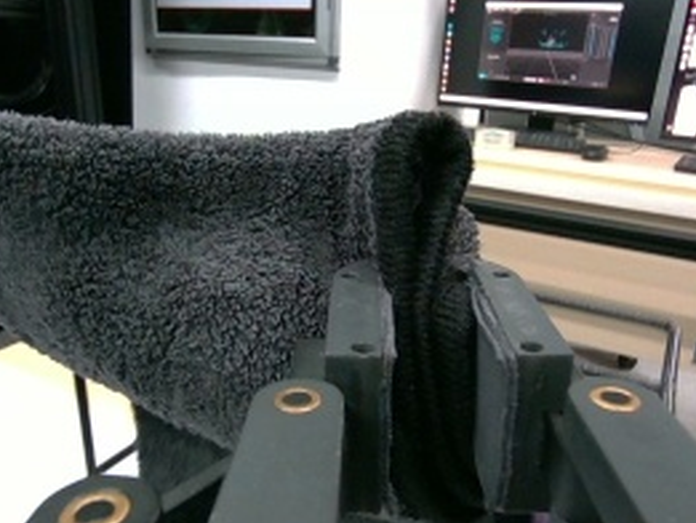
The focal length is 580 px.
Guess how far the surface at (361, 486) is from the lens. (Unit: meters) 0.08
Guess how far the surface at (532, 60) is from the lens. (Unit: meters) 1.64
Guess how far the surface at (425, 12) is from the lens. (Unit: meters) 1.66
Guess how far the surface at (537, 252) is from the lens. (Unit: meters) 1.38
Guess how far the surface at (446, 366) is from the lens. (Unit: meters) 0.09
